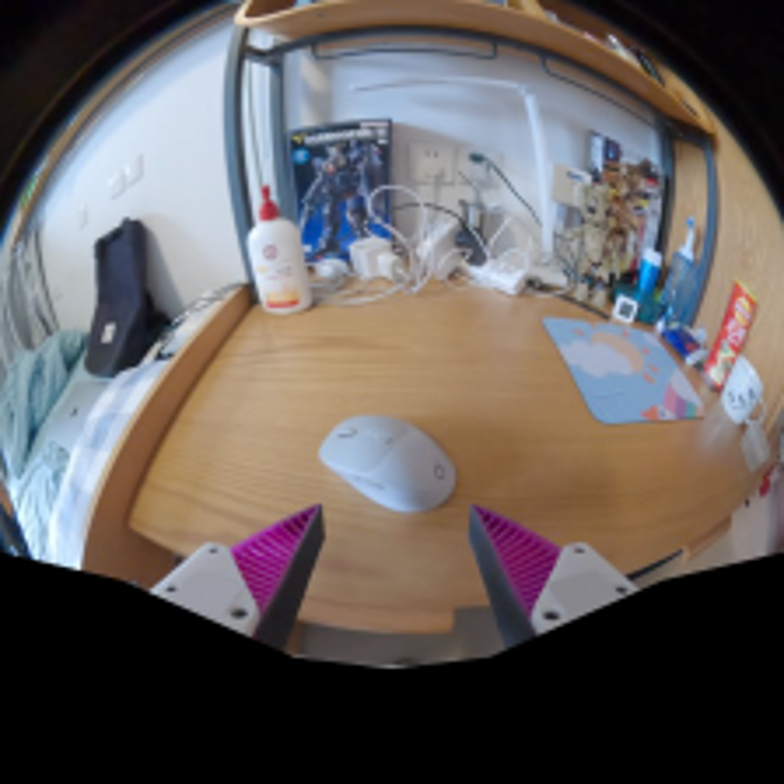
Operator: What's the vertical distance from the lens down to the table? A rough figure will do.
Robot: 9 inches
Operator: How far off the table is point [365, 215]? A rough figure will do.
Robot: 4 inches
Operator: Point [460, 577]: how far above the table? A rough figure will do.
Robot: 0 inches
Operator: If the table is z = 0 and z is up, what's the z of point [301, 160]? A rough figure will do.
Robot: 9 inches
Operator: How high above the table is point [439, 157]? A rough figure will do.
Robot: 9 inches
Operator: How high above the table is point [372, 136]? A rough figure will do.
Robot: 11 inches
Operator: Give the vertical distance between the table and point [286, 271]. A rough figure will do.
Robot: 3 inches
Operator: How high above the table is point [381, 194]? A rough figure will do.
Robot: 6 inches
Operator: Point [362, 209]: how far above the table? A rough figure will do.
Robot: 5 inches
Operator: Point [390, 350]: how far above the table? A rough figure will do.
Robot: 0 inches
